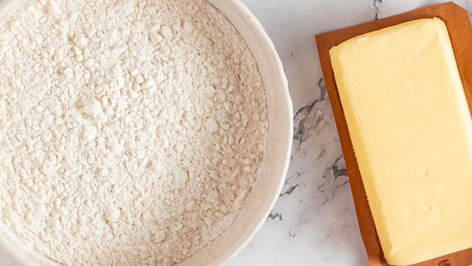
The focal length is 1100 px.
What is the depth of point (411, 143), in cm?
51.8
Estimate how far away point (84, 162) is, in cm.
47.3
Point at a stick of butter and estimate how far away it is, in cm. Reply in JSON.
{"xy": [413, 142], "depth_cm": 51.8}
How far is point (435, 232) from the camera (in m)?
0.523
